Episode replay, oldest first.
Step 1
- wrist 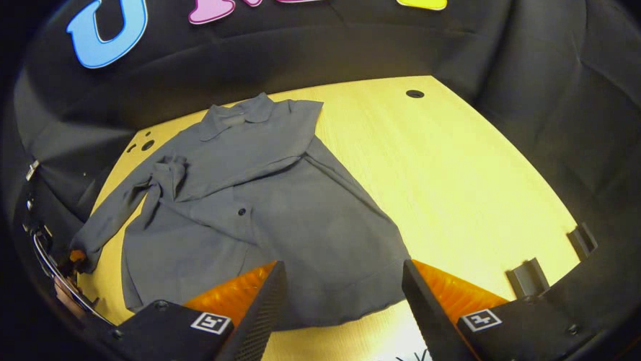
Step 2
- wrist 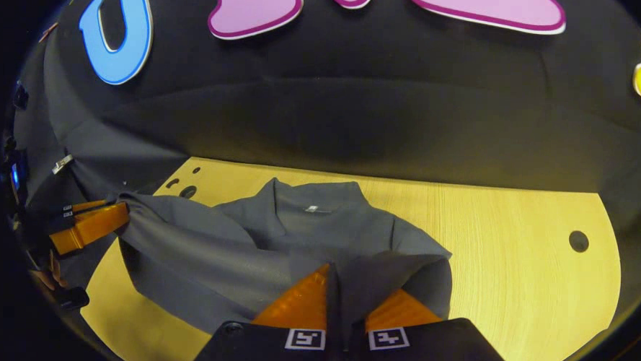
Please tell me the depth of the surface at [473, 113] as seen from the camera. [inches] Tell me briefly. It's roughly 8.3 inches from the lens.
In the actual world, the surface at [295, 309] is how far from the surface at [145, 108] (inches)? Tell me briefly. I'd say 21.5 inches.
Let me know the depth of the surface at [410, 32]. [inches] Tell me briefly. It's 6.1 inches away.
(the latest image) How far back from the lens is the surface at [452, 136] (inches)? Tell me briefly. That's 10.2 inches.
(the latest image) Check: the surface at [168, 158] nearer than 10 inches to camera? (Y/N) N
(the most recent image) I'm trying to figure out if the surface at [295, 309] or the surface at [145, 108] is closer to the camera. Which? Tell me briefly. The surface at [295, 309] is the nearer one.
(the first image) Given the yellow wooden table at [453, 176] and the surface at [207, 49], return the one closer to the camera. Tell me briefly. the yellow wooden table at [453, 176]
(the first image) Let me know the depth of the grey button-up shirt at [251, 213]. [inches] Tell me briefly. The camera is 13.9 inches from the grey button-up shirt at [251, 213].
